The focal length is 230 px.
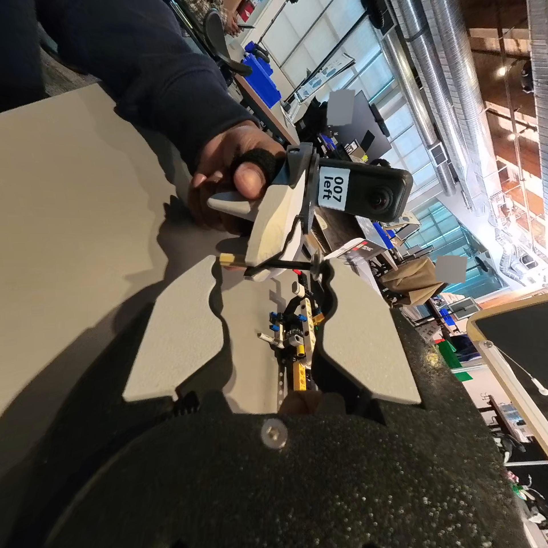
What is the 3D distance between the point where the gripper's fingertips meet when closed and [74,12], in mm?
256

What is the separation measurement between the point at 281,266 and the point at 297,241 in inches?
2.61

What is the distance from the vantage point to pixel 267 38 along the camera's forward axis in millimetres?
4900

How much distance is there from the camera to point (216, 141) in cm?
20.5

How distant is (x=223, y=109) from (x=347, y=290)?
20.2 cm

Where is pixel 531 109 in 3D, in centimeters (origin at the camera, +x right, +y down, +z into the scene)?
(370.0, -236.6, 330.6)

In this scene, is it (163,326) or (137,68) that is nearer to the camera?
(163,326)

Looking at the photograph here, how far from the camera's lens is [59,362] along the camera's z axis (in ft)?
0.365

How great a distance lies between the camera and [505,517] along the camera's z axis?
1.69 inches

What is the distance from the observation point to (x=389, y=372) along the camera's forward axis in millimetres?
68

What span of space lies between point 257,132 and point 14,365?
214 millimetres

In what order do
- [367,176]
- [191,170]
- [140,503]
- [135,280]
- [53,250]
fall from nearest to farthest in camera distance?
[140,503], [53,250], [135,280], [367,176], [191,170]

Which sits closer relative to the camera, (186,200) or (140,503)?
(140,503)

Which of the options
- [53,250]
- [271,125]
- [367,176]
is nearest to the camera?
[53,250]

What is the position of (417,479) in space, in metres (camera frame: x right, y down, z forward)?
(0.028, 0.039, 0.044)

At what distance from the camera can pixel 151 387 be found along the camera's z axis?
2.43 inches

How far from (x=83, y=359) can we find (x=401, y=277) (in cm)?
332.2

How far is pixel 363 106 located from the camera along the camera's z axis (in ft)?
16.252

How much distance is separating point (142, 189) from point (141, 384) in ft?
0.649

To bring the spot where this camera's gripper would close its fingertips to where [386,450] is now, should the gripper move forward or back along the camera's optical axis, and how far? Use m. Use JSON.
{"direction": "back", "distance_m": 0.097}

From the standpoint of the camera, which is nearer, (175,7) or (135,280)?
(135,280)

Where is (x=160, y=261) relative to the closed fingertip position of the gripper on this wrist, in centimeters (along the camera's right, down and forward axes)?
(-9.0, -0.1, 3.9)

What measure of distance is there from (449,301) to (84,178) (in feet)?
16.310

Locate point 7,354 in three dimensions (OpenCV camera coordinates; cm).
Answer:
(-11.6, 3.5, 10.1)

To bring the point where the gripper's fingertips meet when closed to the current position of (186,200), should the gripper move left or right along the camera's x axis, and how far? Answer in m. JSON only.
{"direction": "left", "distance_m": 0.093}

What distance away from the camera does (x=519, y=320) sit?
43.8 centimetres

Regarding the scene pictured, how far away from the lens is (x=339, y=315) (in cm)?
8.7
